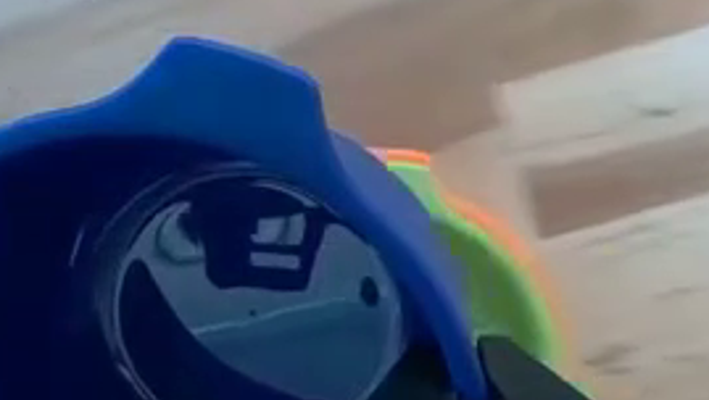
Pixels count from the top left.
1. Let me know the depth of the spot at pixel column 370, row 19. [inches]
About 9.3 in
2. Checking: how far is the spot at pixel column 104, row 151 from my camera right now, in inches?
About 4.0 in
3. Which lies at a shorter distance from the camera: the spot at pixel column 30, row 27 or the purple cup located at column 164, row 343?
The purple cup located at column 164, row 343
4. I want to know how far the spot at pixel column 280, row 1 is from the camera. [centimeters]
About 23.8 cm
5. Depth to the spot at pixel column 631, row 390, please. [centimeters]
About 23.6 cm
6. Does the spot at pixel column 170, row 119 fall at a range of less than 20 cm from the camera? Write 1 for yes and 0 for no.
1
